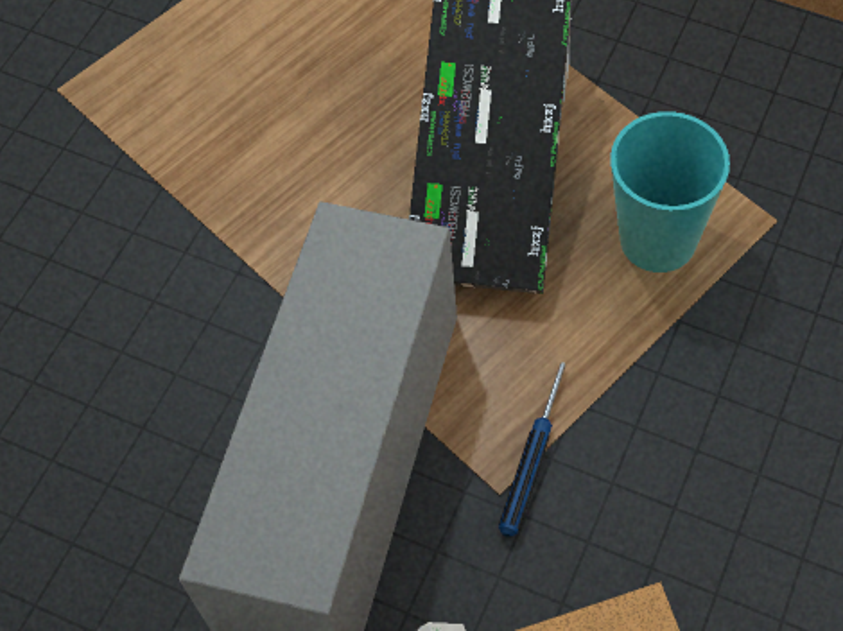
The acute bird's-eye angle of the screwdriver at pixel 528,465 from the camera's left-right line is 71 degrees.
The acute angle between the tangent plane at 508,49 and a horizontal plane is 25 degrees.
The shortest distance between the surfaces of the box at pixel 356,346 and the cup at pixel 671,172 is 4.2 in.
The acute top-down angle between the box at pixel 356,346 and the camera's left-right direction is 75 degrees.
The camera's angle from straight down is 28 degrees.
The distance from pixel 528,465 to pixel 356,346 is 5.4 in.
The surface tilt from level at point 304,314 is 0 degrees.
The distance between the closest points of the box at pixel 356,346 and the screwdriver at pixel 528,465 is 2.3 in.
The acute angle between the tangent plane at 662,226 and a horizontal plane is 83 degrees.
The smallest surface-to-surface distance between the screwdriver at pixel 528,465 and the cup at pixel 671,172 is 3.3 in.
